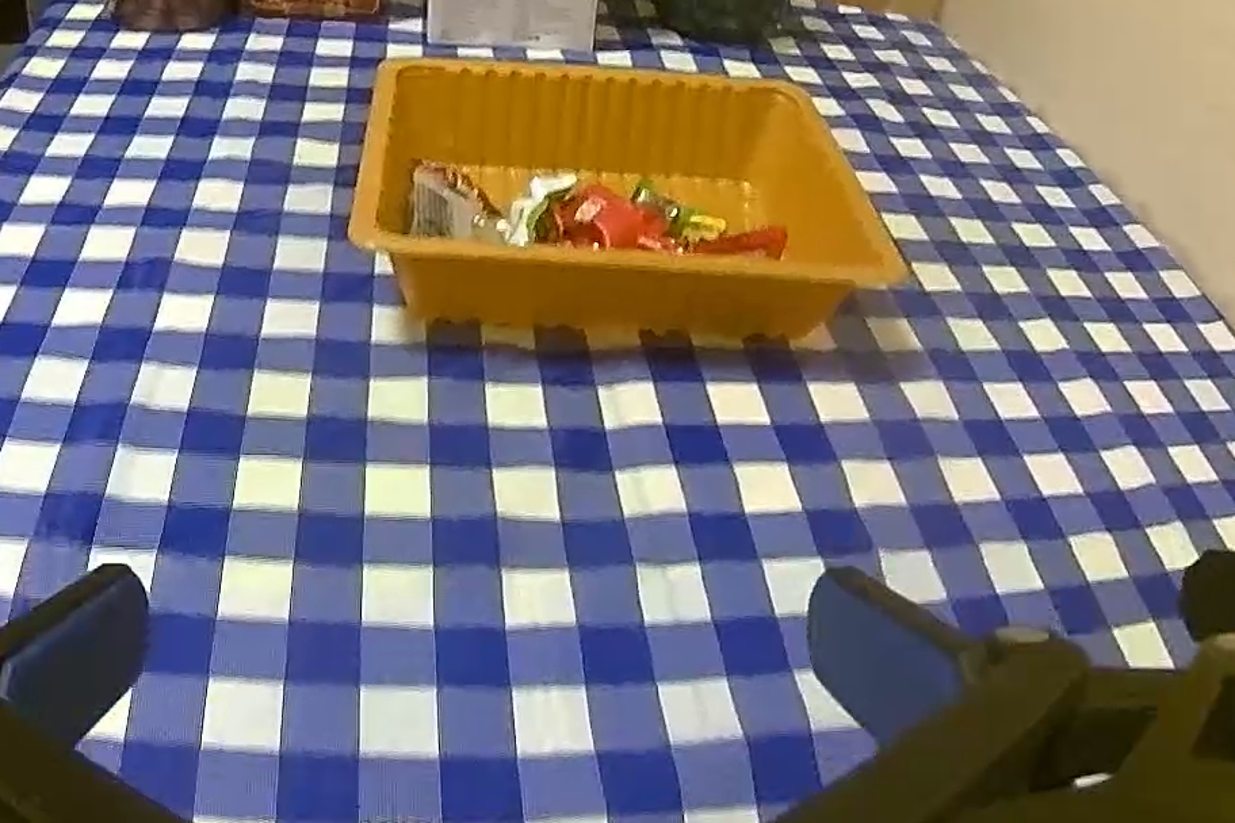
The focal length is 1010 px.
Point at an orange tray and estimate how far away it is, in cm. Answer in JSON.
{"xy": [750, 153], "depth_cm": 63.9}
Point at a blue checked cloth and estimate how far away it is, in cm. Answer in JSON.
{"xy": [473, 586], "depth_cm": 39.0}
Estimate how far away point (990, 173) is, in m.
0.704
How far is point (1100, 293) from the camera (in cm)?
59.3
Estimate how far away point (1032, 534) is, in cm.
42.5
